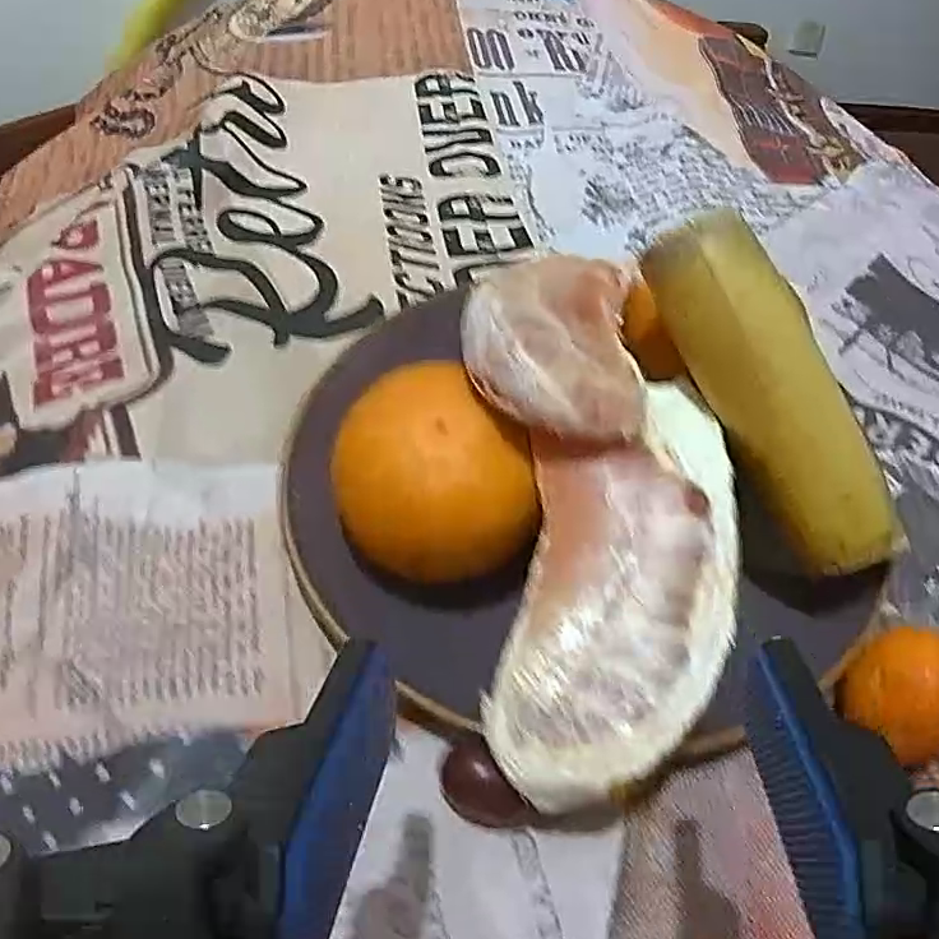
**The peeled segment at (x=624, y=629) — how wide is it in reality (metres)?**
0.051 m

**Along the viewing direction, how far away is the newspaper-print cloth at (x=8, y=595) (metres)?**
0.191 m

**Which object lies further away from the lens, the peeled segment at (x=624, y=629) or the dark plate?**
The dark plate

